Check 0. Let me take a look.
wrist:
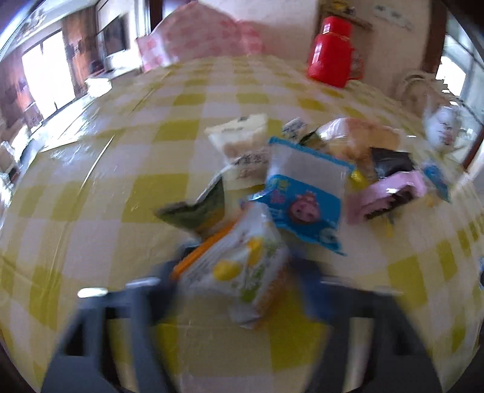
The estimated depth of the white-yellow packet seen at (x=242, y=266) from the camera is 0.09 m.
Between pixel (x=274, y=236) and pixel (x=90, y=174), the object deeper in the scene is pixel (x=90, y=174).
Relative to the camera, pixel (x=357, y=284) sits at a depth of 0.11 m.
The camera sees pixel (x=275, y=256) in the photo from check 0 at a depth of 0.09 m.
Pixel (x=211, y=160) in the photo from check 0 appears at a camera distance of 0.19 m.
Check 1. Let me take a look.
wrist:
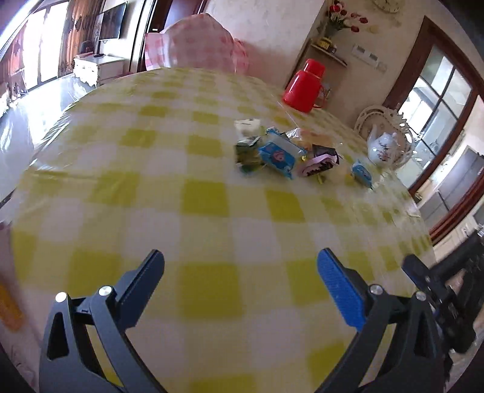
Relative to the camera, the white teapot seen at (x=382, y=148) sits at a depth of 0.57 m.
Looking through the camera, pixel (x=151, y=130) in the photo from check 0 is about 0.22 m away.
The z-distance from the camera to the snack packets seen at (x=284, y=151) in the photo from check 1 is 0.30 m.
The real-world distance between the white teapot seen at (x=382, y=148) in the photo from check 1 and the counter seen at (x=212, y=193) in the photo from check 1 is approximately 0.72 m.
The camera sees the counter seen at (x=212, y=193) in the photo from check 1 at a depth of 0.23 m.
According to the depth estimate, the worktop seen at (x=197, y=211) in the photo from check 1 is 0.21 m from the camera.
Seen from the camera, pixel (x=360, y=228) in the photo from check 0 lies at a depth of 0.15 m.
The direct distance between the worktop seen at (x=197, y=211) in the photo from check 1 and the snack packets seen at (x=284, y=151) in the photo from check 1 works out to 0.18 m.
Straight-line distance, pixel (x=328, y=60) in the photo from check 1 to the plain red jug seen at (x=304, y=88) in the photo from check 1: 0.96 m.
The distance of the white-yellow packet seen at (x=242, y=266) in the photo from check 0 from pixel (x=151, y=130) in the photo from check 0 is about 0.23 m.
